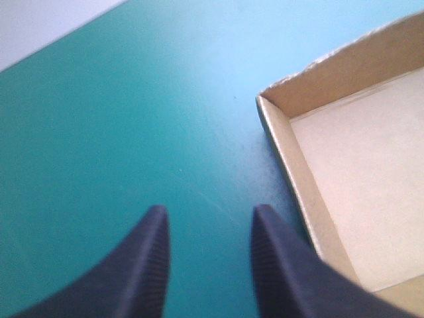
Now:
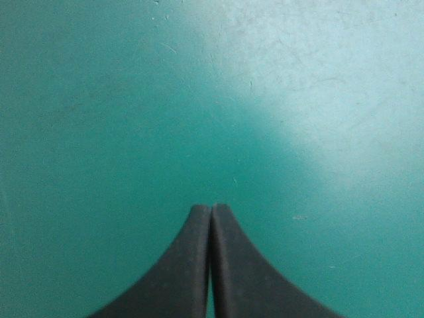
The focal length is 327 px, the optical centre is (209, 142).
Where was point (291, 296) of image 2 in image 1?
on the gripper
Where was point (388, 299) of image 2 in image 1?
out of view
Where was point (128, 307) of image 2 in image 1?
on the gripper
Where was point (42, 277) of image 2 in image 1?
out of view
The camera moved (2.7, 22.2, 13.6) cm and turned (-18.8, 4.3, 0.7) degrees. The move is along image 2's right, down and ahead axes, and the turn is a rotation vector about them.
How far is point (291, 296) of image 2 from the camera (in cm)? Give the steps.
Match in image 1: it moves with the camera, so can't triangulate
Depth by eye: about 6.5 cm
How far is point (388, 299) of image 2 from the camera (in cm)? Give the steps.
Match in image 1: out of view, so can't triangulate
Depth by eye: about 22.2 cm
